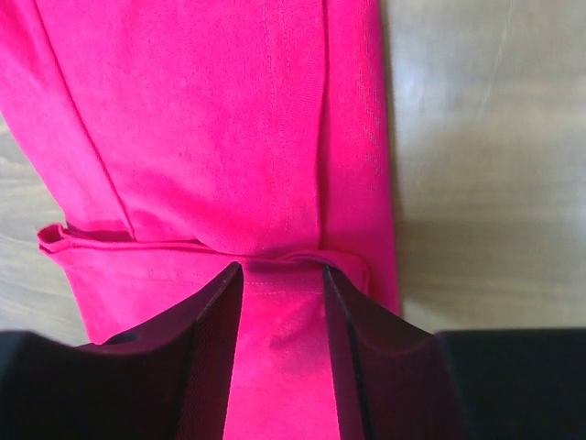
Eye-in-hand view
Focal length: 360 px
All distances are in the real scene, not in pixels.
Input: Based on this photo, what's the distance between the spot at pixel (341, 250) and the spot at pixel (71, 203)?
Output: 189mm
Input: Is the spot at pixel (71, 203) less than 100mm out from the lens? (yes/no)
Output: no
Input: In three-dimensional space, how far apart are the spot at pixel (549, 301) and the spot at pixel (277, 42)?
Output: 127mm
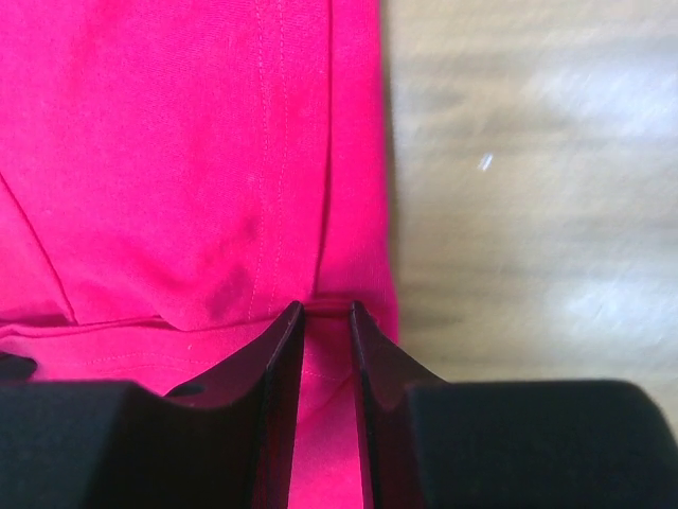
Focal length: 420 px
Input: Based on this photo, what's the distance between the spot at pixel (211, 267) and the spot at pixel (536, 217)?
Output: 114mm
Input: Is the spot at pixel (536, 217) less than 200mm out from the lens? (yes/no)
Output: yes
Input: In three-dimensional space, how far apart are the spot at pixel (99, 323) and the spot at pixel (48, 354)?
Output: 40mm
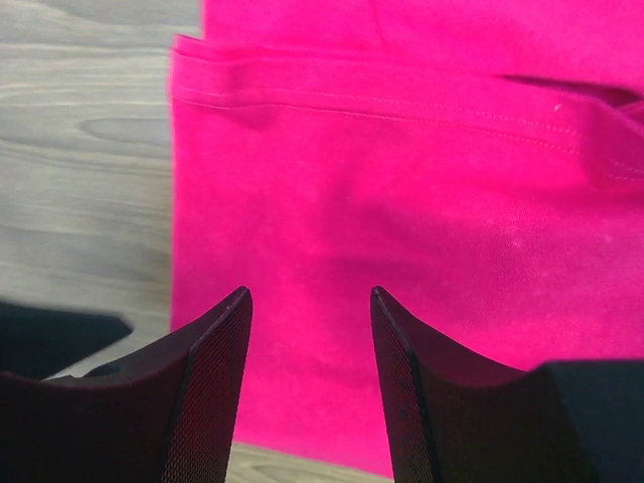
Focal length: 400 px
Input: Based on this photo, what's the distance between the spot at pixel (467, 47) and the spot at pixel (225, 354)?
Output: 144mm
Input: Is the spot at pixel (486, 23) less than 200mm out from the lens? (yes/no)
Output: yes
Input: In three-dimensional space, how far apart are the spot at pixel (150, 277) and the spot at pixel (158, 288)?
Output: 8mm
